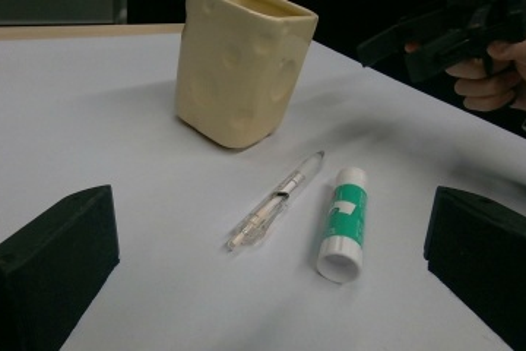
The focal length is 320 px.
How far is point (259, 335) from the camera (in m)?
0.159
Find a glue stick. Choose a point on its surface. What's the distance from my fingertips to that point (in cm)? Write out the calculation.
Where the fingertips would meet: pixel (269, 196), depth ≈ 11.4 cm
Glue stick: pixel (339, 258), depth ≈ 18.3 cm
Forward = object depth - fingertip depth = 18.3 - 11.4 = 6.9 cm
Right of the fingertips ≈ 4.6 cm
Down from the fingertips ≈ 4.0 cm
Straight-line distance = √(forward² + right² + down²) = √(6.9² + 4.6² + 4.0²) = 9.2 cm
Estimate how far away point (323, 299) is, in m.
0.184
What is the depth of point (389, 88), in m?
0.516
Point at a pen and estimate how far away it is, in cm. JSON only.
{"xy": [250, 230], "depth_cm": 20.1}
